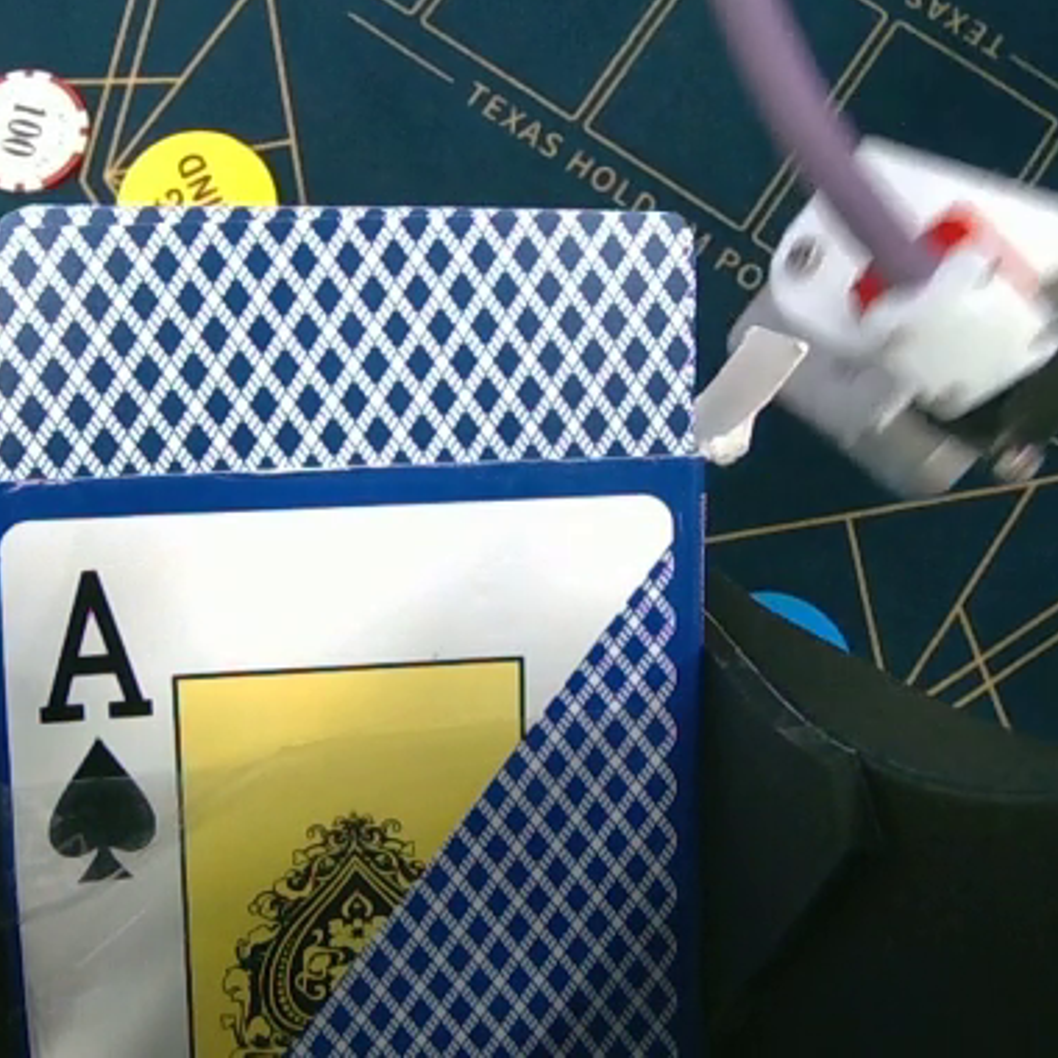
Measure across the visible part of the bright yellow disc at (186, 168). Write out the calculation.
Physical span ~ 4.2 cm
Edge pixels: (132, 168), (265, 168)
Span in the image = 265 - 132 = 133 px
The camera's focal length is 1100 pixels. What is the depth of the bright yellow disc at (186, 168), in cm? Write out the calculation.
Depth = focal length * physical span / span in the image = 1100 * 4.2 / 133 = 34.7 cm
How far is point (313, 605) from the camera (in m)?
0.096
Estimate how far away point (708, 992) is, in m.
0.101
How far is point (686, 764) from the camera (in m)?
0.099
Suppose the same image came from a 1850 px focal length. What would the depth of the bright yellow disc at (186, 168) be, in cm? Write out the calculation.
Depth = focal length * physical span / span in the image = 1850 * 4.2 / 133 = 58.4 cm
